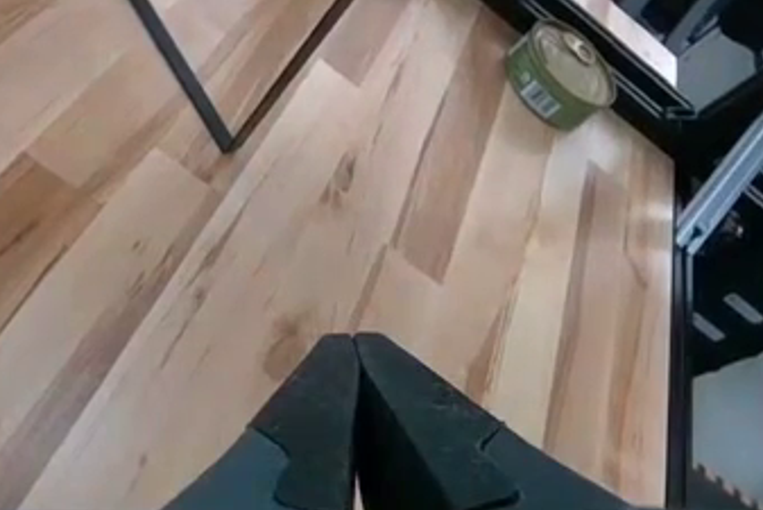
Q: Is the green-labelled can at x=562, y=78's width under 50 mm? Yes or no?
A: No.
